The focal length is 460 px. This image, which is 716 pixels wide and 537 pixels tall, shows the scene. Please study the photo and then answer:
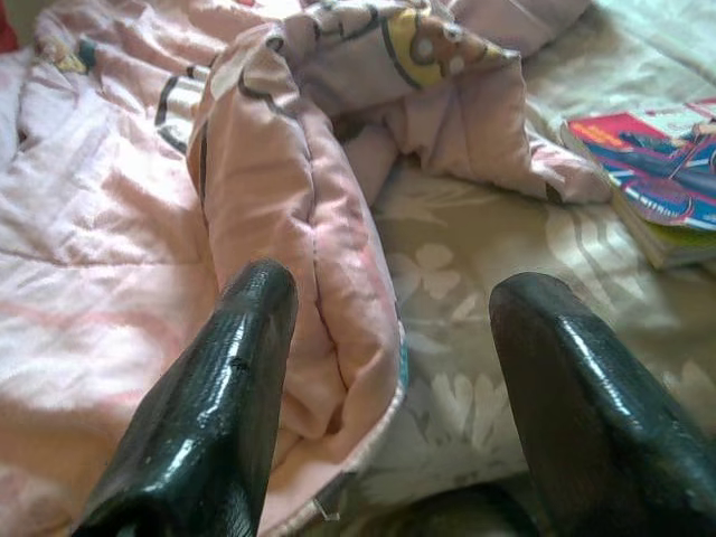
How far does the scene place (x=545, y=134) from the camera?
12.82 inches

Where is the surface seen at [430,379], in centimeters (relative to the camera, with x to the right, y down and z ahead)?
(3.5, 5.8, 22.5)

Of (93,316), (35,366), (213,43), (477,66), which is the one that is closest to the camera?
(35,366)

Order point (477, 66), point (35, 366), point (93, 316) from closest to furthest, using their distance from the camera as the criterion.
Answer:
point (35, 366), point (93, 316), point (477, 66)

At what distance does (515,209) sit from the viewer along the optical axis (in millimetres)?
274

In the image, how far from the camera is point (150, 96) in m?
0.407

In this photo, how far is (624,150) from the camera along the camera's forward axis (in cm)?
29.2

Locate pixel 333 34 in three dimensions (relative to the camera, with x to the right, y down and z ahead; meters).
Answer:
(-0.015, -0.126, 0.243)

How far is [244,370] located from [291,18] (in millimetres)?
218

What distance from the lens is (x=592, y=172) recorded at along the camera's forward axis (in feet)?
0.872

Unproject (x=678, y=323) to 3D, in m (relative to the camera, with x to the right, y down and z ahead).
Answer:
(0.163, 0.030, 0.228)

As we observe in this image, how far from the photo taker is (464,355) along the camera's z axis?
0.752 feet

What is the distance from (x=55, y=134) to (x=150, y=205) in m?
0.119

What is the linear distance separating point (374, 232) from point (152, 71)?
0.348 m

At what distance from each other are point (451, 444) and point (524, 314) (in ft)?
0.515

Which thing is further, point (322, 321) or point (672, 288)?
point (672, 288)

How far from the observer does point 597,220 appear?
259 mm

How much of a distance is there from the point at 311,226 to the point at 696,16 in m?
0.470

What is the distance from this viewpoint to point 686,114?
0.315m

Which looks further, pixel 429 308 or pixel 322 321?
pixel 429 308

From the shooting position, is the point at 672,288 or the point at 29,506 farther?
the point at 672,288

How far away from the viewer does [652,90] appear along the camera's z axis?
0.353m

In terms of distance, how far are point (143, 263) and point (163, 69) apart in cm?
26.9
